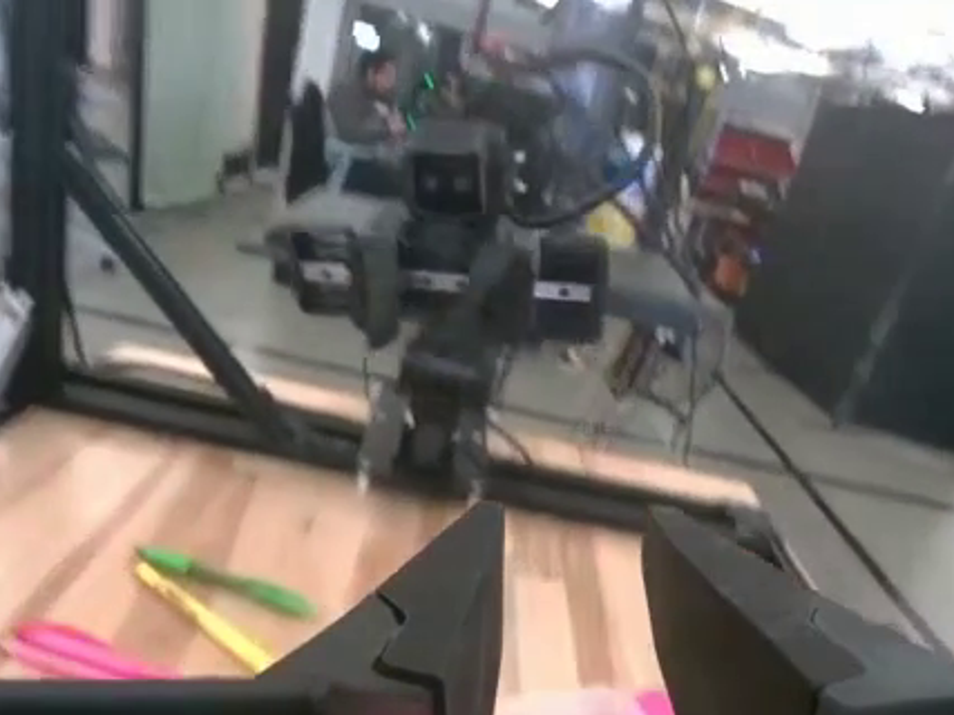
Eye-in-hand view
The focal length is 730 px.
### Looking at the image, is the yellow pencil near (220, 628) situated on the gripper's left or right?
left

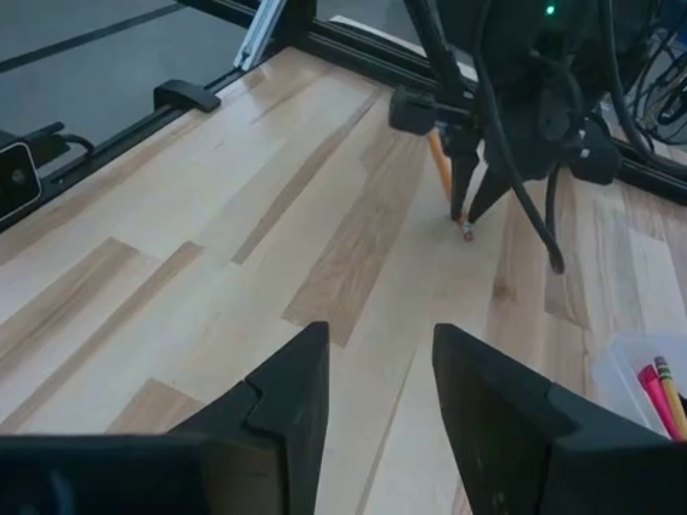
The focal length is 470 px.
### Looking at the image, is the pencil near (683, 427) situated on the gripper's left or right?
right

